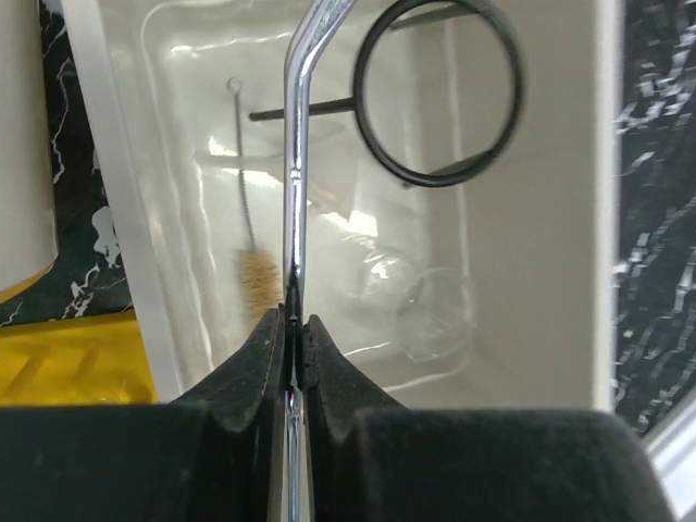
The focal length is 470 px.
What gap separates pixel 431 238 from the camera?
0.35m

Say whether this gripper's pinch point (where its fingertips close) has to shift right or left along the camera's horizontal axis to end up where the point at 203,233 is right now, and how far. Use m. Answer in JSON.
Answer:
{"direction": "left", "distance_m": 0.078}

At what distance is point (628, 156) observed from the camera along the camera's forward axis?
0.41m

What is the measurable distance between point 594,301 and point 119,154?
0.22 metres

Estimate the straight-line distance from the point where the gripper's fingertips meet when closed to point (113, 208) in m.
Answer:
0.08

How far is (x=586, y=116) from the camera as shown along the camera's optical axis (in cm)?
21.7

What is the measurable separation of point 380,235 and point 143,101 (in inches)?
7.16

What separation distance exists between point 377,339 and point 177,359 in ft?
0.67

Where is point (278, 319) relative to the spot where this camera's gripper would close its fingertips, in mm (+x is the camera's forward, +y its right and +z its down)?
(-13, -3, -2)

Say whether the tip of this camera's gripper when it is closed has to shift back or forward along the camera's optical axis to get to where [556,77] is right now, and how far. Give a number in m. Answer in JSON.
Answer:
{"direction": "forward", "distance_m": 0.080}

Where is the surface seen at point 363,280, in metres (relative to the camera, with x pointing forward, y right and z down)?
(0.349, 0.011, 0.014)

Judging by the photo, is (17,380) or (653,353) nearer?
(17,380)

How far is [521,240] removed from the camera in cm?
27.5

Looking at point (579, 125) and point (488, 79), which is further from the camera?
point (488, 79)

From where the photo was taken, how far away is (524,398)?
11.45 inches

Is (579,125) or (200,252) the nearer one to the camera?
(579,125)

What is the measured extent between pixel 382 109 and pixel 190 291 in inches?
7.09

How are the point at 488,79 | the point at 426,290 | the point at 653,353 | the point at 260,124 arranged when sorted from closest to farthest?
the point at 488,79
the point at 260,124
the point at 426,290
the point at 653,353

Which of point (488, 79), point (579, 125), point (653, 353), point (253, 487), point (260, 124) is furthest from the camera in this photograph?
point (653, 353)

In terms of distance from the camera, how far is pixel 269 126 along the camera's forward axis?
30.6 centimetres

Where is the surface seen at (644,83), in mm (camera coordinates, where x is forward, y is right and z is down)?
(396, 234, -141)

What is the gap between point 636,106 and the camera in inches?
15.69

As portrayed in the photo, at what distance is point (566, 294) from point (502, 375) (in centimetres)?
8.0

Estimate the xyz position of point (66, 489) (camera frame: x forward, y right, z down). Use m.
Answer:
(0.029, -0.018, 0.015)

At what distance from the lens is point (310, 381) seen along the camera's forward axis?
0.09 metres

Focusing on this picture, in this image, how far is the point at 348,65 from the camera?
315mm

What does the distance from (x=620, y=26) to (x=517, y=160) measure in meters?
0.20
